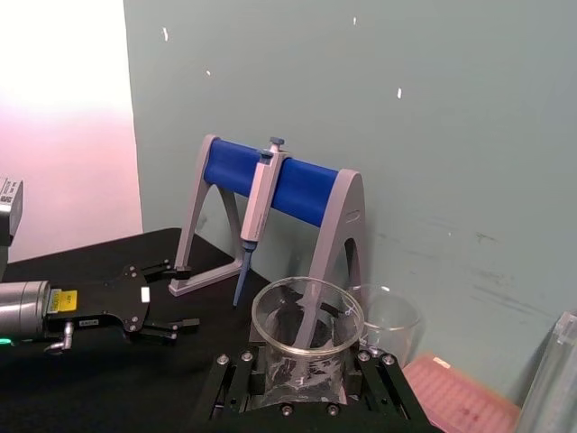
Question: Which is nearest the camera out of the spot at pixel (278, 17) and the spot at pixel (174, 78)?
Answer: Pretty sure it's the spot at pixel (278, 17).

Question: Please tell me the depth of the spot at pixel (212, 112) as seen from the camera.
Answer: Approximately 72.6 centimeters.

Question: What's the camera's distance to the spot at pixel (305, 79)?
Answer: The spot at pixel (305, 79) sits about 53.0 centimeters away.

Question: From the camera, how far is the spot at pixel (531, 416)?
Answer: Maybe 38.2 centimeters.

